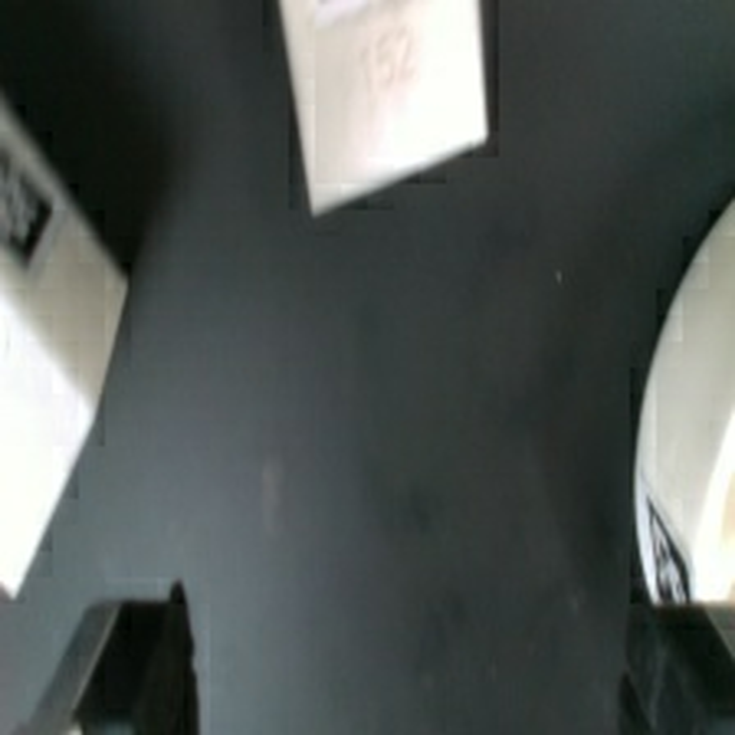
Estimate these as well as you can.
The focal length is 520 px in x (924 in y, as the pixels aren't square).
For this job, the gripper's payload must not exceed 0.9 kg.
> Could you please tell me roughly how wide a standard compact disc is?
A standard compact disc is about 12 centimetres in diameter.
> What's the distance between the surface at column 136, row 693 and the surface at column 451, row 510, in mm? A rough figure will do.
roughly 103 mm
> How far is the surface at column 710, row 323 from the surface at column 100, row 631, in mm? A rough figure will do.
The distance is about 136 mm.
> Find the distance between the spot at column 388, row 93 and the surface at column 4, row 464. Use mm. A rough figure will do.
~93 mm
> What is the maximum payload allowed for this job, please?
0.9 kg
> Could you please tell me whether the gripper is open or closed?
Open
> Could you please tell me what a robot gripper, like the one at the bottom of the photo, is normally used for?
Grasping and moving objects
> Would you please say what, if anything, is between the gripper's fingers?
Nothing
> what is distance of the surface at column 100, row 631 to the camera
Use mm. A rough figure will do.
75 mm from the camera.
